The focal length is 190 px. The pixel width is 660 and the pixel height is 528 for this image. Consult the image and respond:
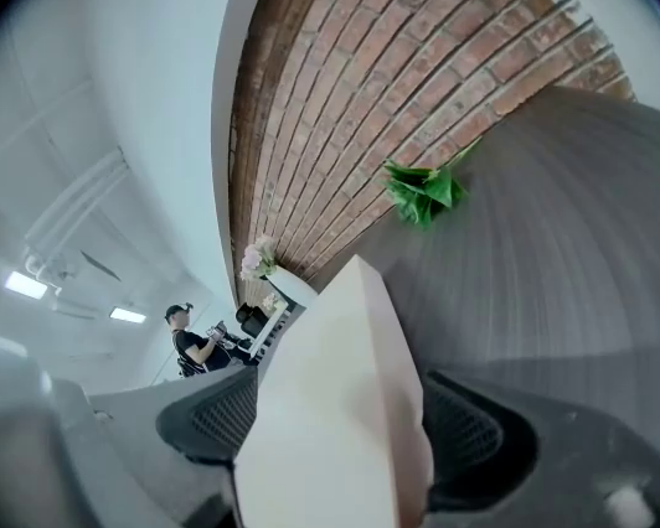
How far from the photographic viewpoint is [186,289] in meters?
4.091

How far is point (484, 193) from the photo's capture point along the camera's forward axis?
21.2 cm

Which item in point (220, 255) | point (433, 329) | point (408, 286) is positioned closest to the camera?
point (433, 329)

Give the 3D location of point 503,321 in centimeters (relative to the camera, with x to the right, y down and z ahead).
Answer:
(13.0, 4.2, 10.5)

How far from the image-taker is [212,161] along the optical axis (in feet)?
2.224

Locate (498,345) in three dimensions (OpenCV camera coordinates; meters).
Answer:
(0.120, 0.056, 0.098)

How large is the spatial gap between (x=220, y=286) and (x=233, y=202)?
7.703 ft

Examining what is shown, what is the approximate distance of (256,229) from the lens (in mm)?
1224

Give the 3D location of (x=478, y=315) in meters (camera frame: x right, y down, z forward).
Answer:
(0.125, 0.042, 0.129)

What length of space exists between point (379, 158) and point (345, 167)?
123 mm

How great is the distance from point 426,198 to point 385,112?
29.4 centimetres

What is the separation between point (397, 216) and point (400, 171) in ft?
0.678

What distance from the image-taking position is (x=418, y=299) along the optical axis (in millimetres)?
214

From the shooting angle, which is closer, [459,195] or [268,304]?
[459,195]

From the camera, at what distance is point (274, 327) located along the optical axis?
65.30 inches

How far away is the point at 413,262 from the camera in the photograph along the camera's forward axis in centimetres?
27.9

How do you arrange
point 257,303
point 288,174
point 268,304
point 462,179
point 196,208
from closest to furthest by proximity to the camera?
point 462,179, point 288,174, point 196,208, point 268,304, point 257,303

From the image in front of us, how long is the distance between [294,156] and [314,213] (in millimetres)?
261

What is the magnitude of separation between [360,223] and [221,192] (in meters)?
0.756

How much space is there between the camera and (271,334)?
1589 millimetres

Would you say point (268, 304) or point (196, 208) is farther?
point (268, 304)

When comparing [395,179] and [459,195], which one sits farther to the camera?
[395,179]

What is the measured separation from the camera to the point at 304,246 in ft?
3.528
